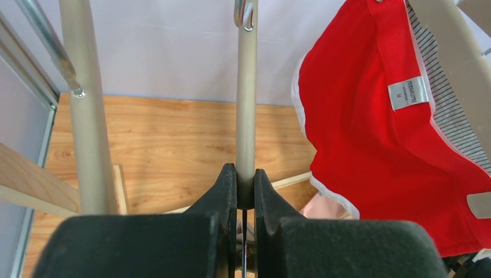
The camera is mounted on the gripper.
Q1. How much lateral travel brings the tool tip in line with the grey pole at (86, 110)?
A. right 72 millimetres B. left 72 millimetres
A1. B

